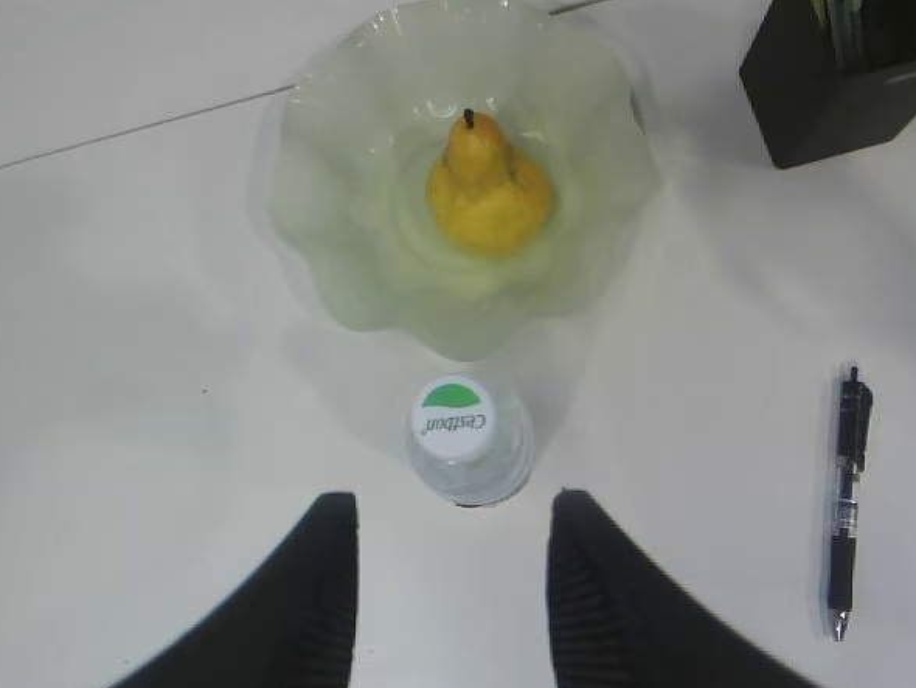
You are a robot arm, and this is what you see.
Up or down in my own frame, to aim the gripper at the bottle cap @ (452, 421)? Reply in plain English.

In the tool frame, the vertical direction toward the bottle cap @ (452, 421) is down.

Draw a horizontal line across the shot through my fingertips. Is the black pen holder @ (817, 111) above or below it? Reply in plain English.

In the shot, the black pen holder @ (817, 111) is above the fingertips.

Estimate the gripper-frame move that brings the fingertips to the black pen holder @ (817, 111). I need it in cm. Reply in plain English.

Relative to the jaws and in their own frame, the black pen holder @ (817, 111) is 19.5 centimetres right, 4.3 centimetres up and 32.3 centimetres forward.

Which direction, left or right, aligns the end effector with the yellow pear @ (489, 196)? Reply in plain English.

The side of the gripper that the yellow pear @ (489, 196) is on is the right.

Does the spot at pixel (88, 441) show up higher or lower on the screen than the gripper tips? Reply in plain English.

The spot at pixel (88, 441) is higher in the photo.

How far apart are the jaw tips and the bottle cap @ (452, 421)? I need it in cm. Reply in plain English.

The separation between the fingertips and the bottle cap @ (452, 421) measures 15.8 centimetres.

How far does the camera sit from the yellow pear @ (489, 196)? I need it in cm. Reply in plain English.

The photo places the yellow pear @ (489, 196) at a depth of 41.6 centimetres.

